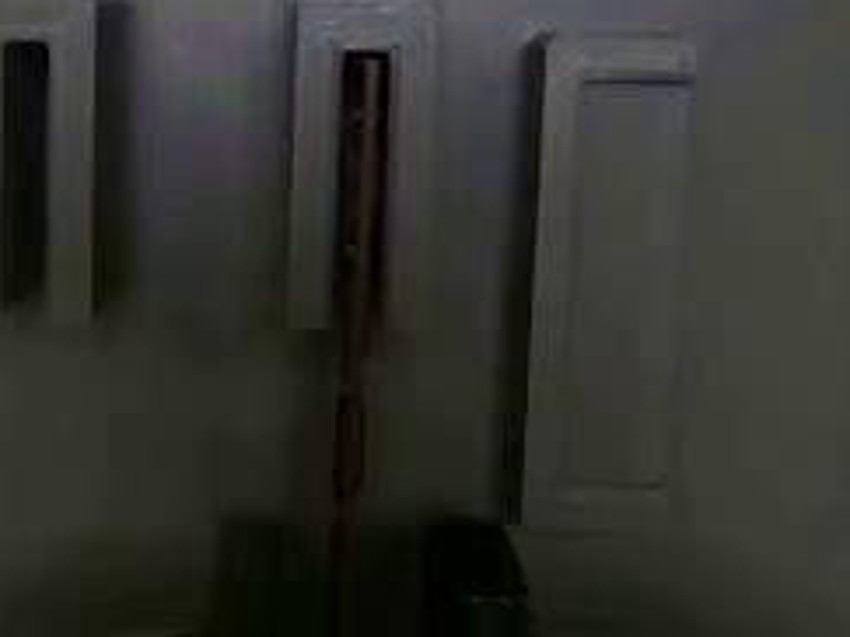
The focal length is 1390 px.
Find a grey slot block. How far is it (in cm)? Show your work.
Pixel: (617, 92)
Edges: (594, 525), (620, 39)
Apparent span = sqrt((620 - 594)**2 + (525 - 39)**2) = 487 px
True span ~ 5.7 cm
Depth = focal length * true span / apparent span = 1390 * 5.7 / 487 = 16.3 cm
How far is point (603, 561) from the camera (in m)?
0.173
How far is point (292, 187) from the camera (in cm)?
16.1
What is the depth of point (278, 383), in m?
0.170
